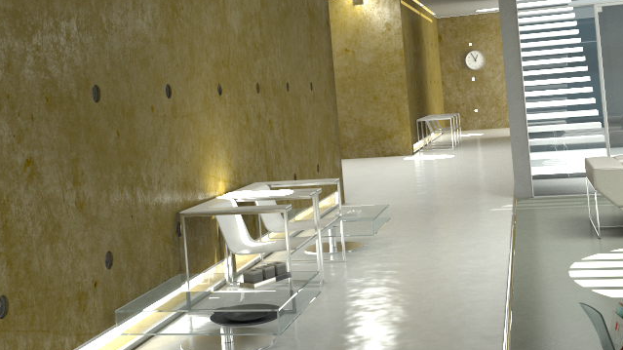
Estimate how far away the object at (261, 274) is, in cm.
496.7
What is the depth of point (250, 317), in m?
4.611
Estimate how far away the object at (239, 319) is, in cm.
462.4
